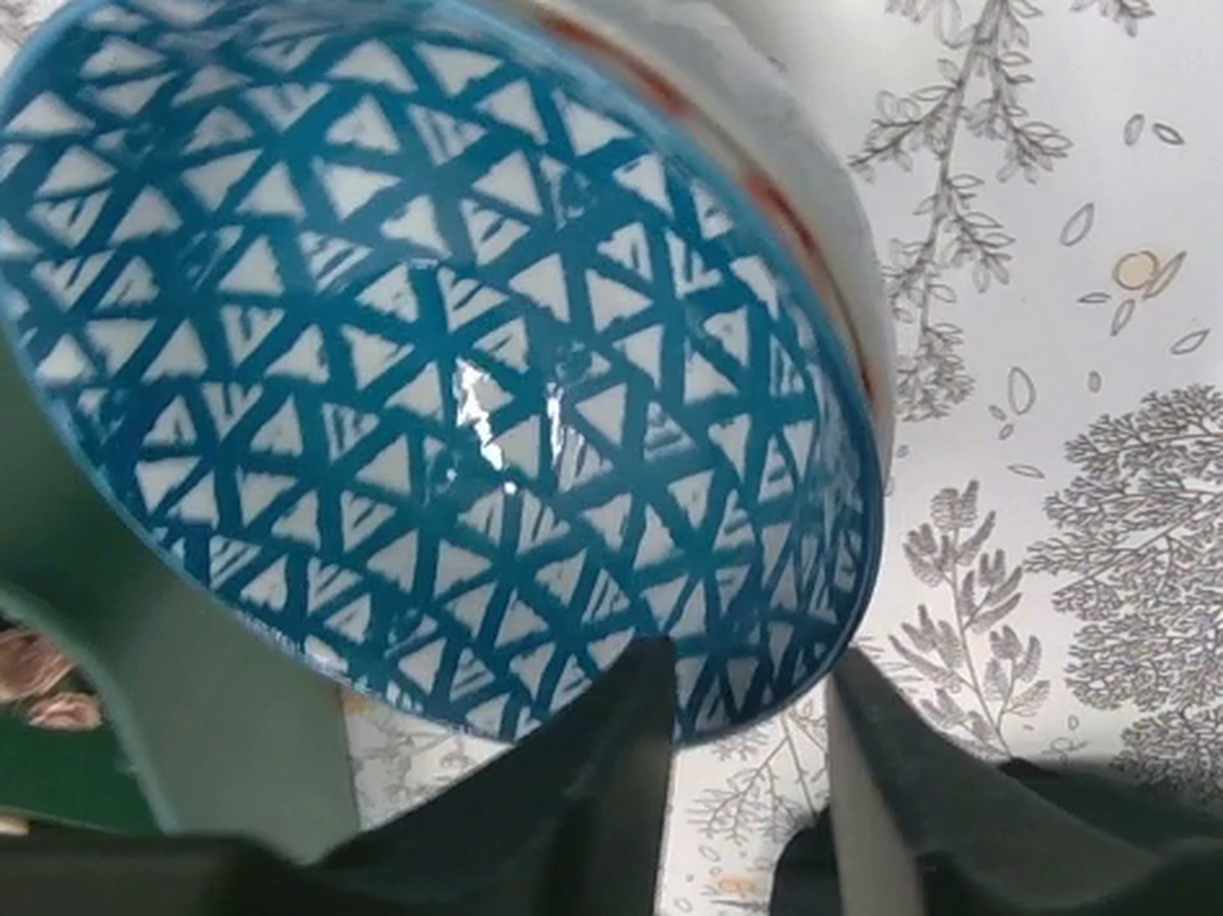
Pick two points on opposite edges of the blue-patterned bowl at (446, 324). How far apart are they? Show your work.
Actual size ≈ 11.1 cm
Edges: (24, 54), (841, 651)
Apparent size = √((841 − 24)² + (651 − 54)²) = 1012 px
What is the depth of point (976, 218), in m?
0.18
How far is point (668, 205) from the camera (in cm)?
15.9
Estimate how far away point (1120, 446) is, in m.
0.21
